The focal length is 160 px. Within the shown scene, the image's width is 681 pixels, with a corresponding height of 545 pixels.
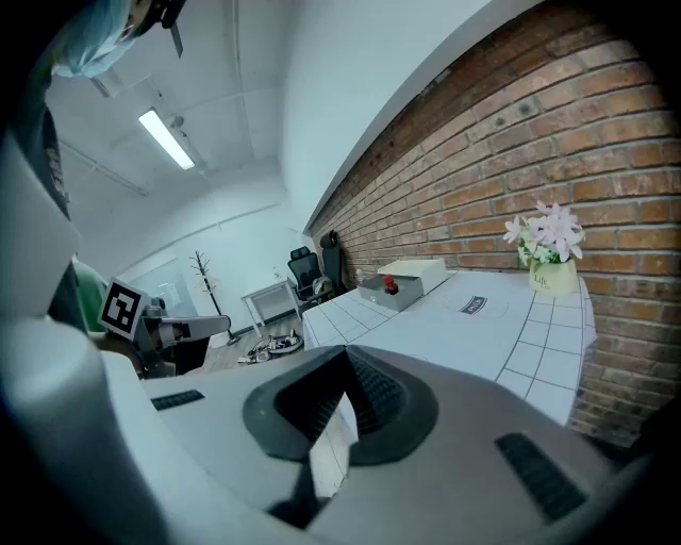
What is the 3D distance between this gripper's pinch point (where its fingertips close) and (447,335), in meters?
0.30

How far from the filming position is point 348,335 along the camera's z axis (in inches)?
16.74

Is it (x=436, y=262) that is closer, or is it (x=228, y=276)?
(x=436, y=262)

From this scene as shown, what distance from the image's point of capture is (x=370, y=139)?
2.150 feet

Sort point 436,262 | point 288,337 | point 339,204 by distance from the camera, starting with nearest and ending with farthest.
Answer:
point 436,262
point 339,204
point 288,337

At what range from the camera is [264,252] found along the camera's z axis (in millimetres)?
2830

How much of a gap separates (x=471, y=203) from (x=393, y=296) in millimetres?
419

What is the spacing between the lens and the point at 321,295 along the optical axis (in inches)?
57.47

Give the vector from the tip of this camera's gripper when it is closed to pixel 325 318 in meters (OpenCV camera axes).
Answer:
(-0.062, 0.132, 0.474)

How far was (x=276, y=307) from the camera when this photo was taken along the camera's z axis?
2972mm

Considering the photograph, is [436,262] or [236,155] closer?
[436,262]

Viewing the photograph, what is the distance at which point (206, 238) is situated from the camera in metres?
2.45

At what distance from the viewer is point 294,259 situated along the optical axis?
2725mm

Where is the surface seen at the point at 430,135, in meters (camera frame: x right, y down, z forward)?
(0.324, -0.500, 0.456)

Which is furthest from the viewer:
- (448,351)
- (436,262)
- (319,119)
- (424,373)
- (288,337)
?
(288,337)

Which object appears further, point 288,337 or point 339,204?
point 288,337

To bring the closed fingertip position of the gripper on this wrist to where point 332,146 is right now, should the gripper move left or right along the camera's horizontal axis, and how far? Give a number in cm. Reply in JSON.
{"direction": "left", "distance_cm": 6.1}

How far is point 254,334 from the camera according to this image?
2654mm

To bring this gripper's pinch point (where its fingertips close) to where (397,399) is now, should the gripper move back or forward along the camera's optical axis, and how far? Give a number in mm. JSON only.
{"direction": "back", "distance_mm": 48}

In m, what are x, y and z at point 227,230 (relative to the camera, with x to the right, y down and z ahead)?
(-2.172, -0.722, 2.579)

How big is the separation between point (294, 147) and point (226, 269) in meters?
2.39

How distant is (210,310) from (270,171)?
293.7cm

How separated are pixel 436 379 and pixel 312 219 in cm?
225.4

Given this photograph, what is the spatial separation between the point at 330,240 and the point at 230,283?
2.28 m

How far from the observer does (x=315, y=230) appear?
8.404 ft

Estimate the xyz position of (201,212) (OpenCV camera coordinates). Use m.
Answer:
(-2.710, -1.084, 2.388)

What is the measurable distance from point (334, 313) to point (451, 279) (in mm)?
457
